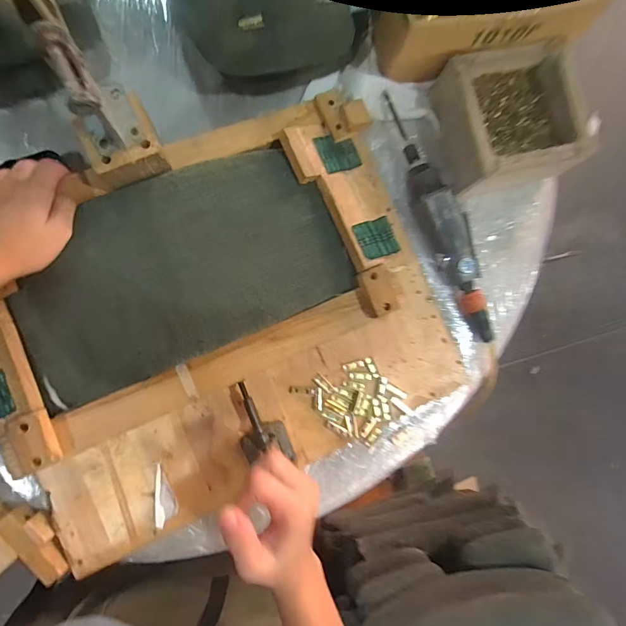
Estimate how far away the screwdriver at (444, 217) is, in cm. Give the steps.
Edge pixels: (383, 95), (490, 321)
Physical span across the view ≈ 34.4 cm
Apparent span = √((490 - 383)² + (321 - 95)²) = 250 px
Focal length ≈ 380 px
Distance from the camera = focal length × physical span / apparent span = 380 × 34.4 / 250 = 52.3 cm
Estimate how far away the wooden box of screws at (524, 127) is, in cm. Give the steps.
Edge pixels: (441, 154), (597, 118)
Physical span across the view ≈ 22.3 cm
Apparent span = √((597 - 441)² + (154 - 118)²) = 160 px
Distance from the camera = focal length × physical span / apparent span = 380 × 22.3 / 160 = 53.0 cm
